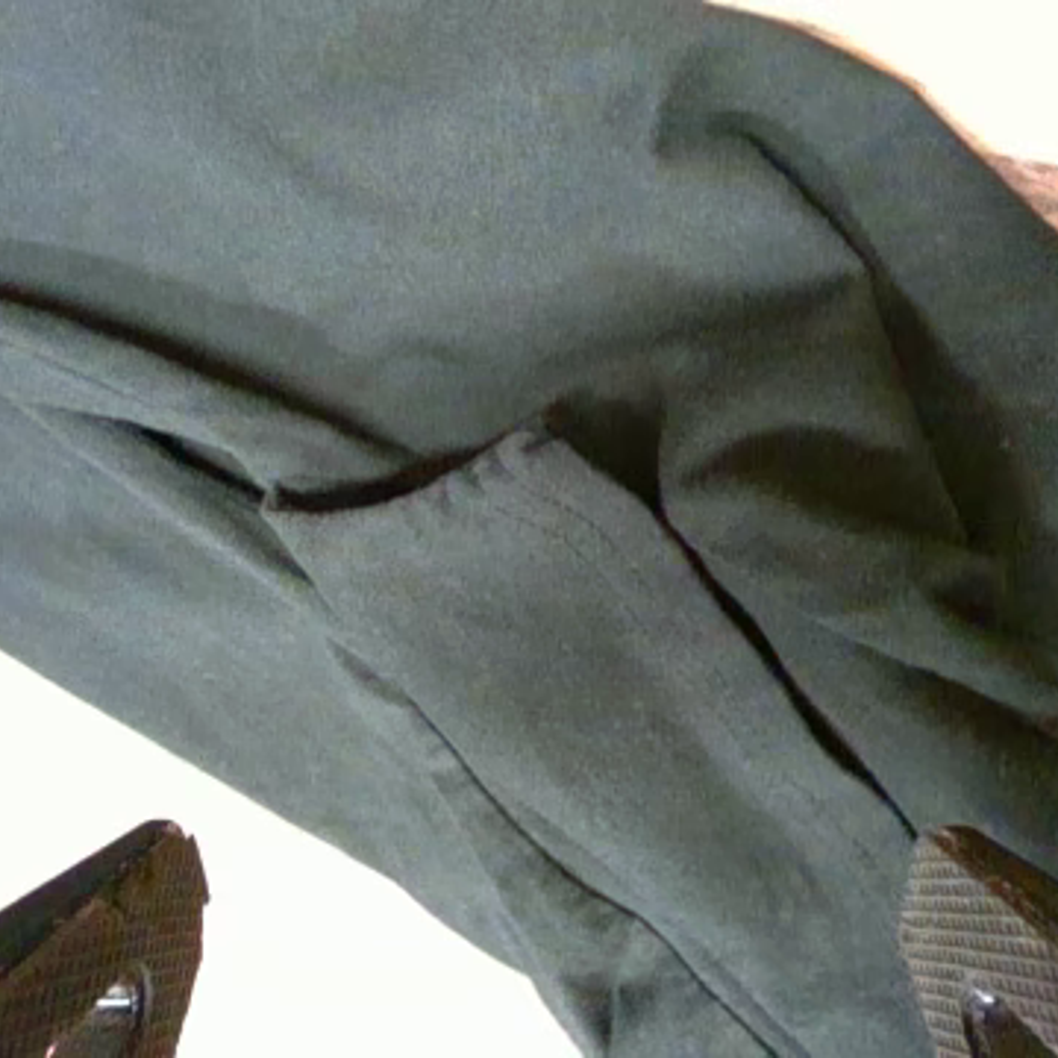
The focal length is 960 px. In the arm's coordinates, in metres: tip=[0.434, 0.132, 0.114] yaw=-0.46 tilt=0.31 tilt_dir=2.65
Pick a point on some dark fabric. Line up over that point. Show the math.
Dark fabric: pixel (465, 380)
Going straight down, the gripper lands at: (707, 530)
Error right in the picture ≈ -0.058 m
Error up in the picture ≈ 0.015 m
Picture right, in the arm's axes = (cos(yaw), sin(yaw)) = (cos(-0.46), sin(-0.46)) = (0.896, -0.444)
Picture up, in the arm's axes = (-sin(yaw), cos(yaw)) = (0.444, 0.896)
Move = error right × picture right + error up × picture up = -0.058 × (0.896, -0.444) + 0.015 × (0.444, 0.896) = (-0.045, 0.039) m
Target = tip + move = (0.434, 0.132) + (-0.045, 0.039) = (0.389, 0.171) m
Distance to move = √((-0.045)² + 0.039²) = 0.060 m
Already lined up (within 0.02 m)? 0.060 ≥ 0.02, so no
